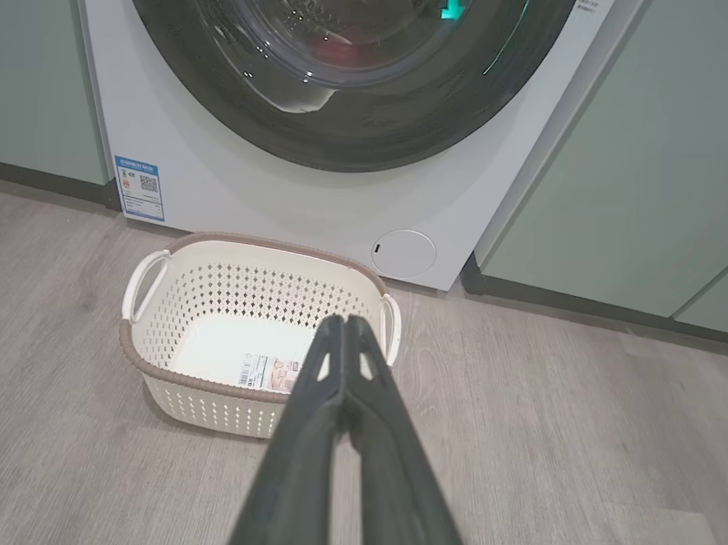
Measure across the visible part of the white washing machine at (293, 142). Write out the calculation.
Physical size ≈ 64.0 cm
Opposite edges: (106, 142), (534, 142)
Size in pixels = 534 - 106 = 428 px
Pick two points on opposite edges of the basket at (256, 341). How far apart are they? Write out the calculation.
Physical size ≈ 25.7 cm
Opposite edges: (239, 433), (276, 242)
Size in pixels = √((276 - 239)² + (433 - 242)²) = 195 px
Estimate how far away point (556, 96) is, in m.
0.51
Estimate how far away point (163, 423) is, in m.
0.51
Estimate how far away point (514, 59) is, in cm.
45.0
